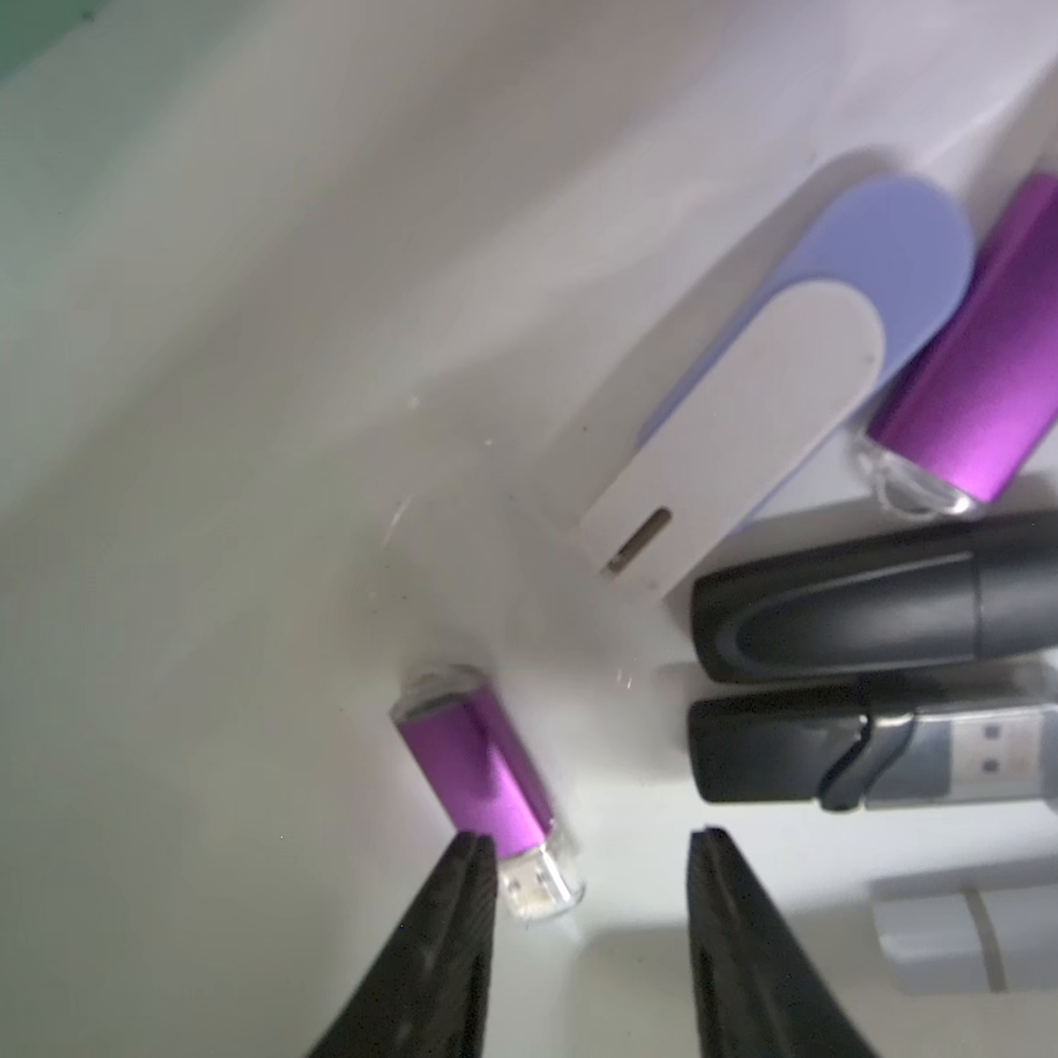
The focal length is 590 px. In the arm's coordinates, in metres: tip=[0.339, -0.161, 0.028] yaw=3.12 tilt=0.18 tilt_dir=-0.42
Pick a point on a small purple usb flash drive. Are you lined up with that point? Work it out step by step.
Small purple usb flash drive: at (479, 778)
Where the gripper would land: (614, 763)
Gap right in the picture ≈ -0.026 m
Gap up in the picture ≈ -0.004 m
Picture right, in the arm's axes = (cos(yaw), sin(yaw)) = (cos(3.12), sin(3.12)) = (-1.000, 0.022)
Picture up, in the arm's axes = (-sin(yaw), cos(yaw)) = (-0.022, -1.000)
Move = gap right × picture right + gap up × picture up = -0.026 × (-1.000, 0.022) + (-0.004) × (-0.022, -1.000) = (0.026, 0.003) m
Goal = tip + move = (0.339, -0.161) + (0.026, 0.003) = (0.365, -0.158) m
Distance to move = √(0.026² + 0.003²) = 0.026 m
Lined up (within 0.02 m)? 0.026 ≥ 0.02, so no
